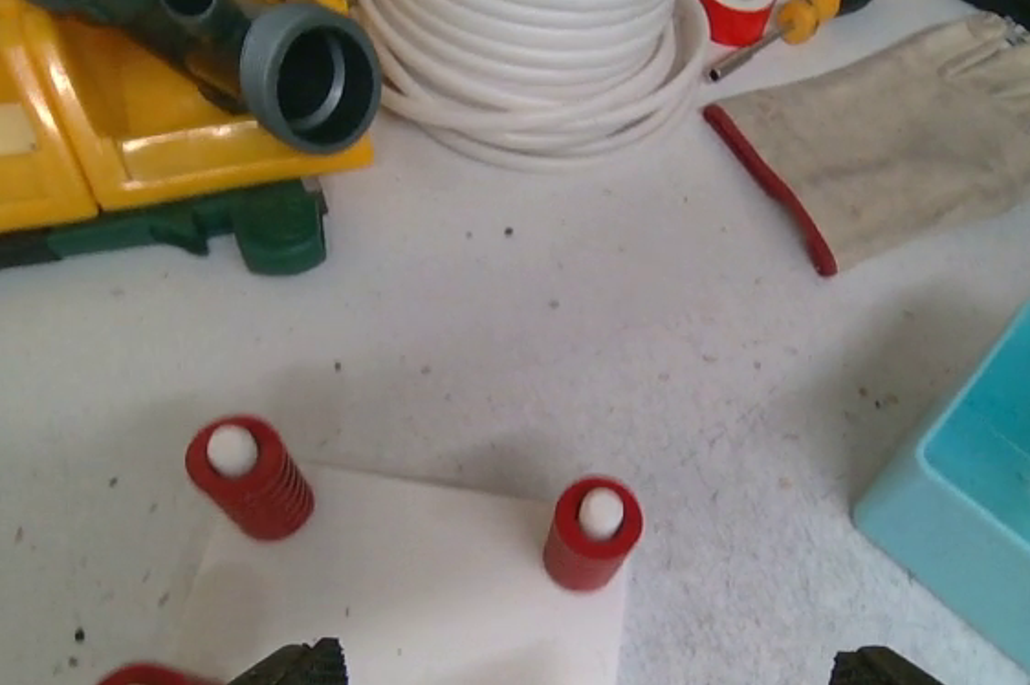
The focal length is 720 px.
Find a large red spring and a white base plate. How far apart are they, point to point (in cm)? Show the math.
Large red spring: pixel (239, 464), depth: about 22.5 cm
White base plate: pixel (482, 665), depth: about 26.4 cm
Difference across the image: about 10.4 cm
Depth difference = 26.4 - 22.5 = 3.9 cm
Distance = sqrt(difference across the image^2 + depth difference^2) = sqrt(10.4^2 + 3.9^2) = 11.1 cm
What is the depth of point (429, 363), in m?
0.325
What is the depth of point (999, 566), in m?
0.262
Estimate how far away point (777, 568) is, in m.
0.306
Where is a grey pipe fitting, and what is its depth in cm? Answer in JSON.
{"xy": [295, 63], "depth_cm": 29.7}
